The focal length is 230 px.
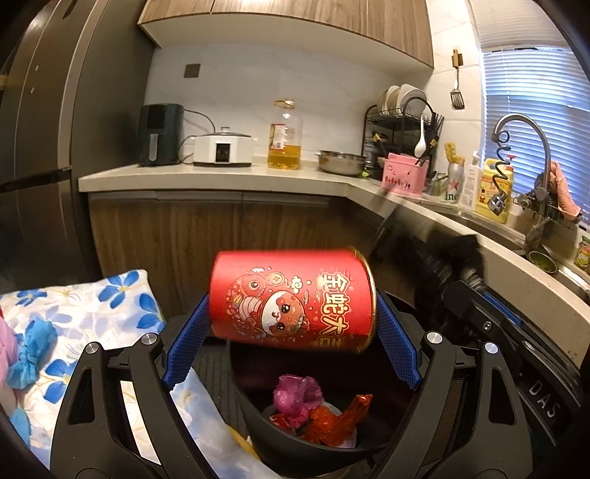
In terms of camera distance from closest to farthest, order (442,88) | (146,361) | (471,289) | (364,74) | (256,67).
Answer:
1. (146,361)
2. (471,289)
3. (442,88)
4. (256,67)
5. (364,74)

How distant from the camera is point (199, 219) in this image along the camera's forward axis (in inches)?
27.02

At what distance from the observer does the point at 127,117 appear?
0.776 meters

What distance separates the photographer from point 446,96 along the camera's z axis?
776 millimetres

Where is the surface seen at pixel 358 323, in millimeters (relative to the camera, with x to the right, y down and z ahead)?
(31, 42, 96)

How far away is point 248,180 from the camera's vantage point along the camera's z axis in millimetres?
660

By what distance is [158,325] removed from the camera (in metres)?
0.258

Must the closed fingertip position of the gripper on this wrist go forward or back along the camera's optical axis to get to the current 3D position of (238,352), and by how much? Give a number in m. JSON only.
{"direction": "forward", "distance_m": 0.066}

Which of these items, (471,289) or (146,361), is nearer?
(146,361)

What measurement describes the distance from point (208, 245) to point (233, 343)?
591 millimetres

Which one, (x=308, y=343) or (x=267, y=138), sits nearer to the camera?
(x=308, y=343)

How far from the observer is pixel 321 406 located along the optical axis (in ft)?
1.045

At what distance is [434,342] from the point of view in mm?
65

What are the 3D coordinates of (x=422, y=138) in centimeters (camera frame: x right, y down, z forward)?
(57.7, -42.7, 81.3)

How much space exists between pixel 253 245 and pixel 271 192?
191 millimetres

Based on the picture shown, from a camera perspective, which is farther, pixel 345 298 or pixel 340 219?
pixel 340 219

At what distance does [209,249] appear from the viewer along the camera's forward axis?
72.7cm

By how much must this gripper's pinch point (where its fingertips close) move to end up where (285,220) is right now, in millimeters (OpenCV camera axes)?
(-22, -81, 616)

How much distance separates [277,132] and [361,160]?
1.418ft

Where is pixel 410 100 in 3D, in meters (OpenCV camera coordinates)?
(0.562, -0.640, 0.826)

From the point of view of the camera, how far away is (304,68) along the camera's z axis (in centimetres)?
102.9

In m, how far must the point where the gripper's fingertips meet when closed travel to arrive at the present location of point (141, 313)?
0.279

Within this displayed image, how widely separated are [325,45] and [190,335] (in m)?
1.350

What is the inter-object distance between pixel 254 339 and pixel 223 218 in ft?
2.105

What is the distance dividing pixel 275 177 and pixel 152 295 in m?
0.488

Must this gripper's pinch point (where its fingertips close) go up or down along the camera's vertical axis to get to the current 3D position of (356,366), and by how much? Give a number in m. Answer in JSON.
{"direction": "down", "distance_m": 0.167}

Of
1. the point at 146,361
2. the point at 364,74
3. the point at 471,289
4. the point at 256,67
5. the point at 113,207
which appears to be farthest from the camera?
the point at 364,74
